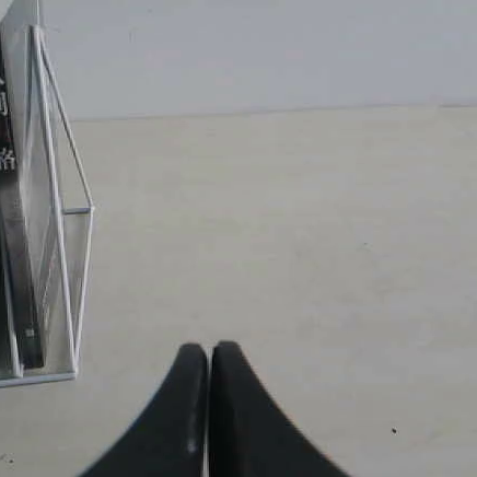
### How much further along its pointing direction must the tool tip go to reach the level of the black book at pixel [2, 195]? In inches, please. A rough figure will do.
That'd be 6 inches.

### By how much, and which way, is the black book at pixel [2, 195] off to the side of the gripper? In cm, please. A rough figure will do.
10 centimeters left.

